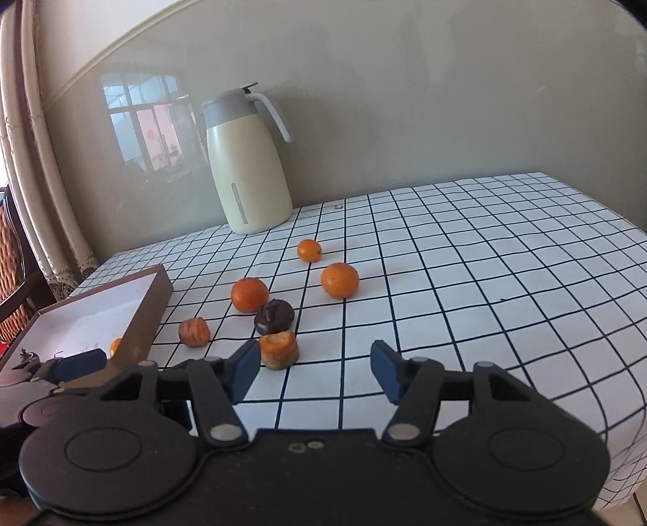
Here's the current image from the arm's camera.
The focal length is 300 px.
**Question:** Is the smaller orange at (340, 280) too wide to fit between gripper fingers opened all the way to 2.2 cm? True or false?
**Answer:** True.

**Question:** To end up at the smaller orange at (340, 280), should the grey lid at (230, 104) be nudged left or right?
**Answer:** right

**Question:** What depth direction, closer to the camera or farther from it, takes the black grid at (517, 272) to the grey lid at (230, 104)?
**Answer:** farther

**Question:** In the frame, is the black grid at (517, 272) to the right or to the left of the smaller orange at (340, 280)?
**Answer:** right

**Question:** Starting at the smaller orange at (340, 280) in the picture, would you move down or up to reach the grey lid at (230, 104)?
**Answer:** up

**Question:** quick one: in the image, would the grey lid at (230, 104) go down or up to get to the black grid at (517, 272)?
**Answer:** down

